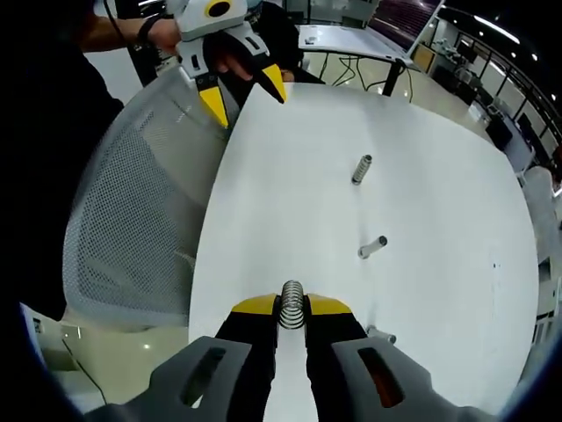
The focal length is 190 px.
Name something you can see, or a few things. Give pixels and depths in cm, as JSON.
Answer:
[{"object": "spring", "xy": [291, 315], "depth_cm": 10.4}]

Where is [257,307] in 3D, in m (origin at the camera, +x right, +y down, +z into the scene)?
(-0.016, 0.050, 0.091)

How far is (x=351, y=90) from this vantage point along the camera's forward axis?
1.329 ft

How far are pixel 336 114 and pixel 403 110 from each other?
22.7 centimetres

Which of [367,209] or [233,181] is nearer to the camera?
[367,209]

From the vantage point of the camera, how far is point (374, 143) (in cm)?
31.4

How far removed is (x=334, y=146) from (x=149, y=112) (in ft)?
1.064

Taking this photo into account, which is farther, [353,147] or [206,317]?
[353,147]

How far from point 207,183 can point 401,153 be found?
388 mm

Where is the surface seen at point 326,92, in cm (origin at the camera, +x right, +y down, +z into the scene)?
(9.7, -30.9, 39.2)

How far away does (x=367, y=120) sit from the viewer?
34.5 cm

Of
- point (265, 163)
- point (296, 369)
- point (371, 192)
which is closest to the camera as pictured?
point (296, 369)

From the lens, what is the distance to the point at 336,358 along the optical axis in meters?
0.047

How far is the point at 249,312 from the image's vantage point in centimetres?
8.4

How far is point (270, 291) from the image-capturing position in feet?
0.700

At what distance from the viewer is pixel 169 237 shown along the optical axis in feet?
0.767

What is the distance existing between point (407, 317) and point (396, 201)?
0.586ft

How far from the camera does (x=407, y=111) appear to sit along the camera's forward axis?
0.380 meters
